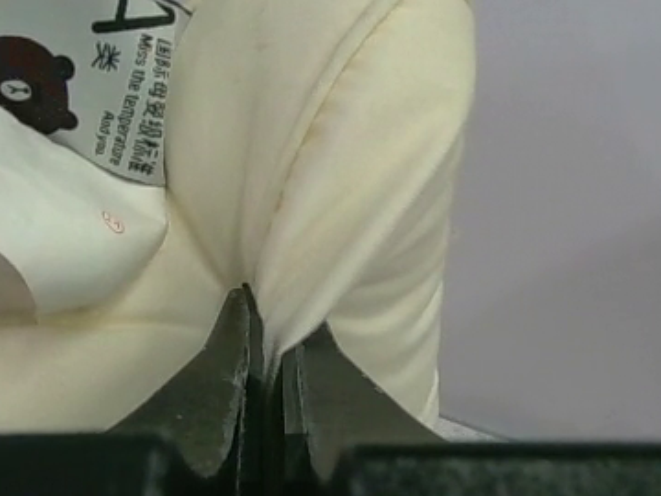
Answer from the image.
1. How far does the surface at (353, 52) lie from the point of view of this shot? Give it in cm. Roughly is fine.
13
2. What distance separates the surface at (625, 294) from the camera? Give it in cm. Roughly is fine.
95
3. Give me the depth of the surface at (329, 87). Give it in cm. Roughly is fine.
13
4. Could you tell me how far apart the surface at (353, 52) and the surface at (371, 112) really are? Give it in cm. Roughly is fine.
1
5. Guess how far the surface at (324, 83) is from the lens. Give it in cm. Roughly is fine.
13
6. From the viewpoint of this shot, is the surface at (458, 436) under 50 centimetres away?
no
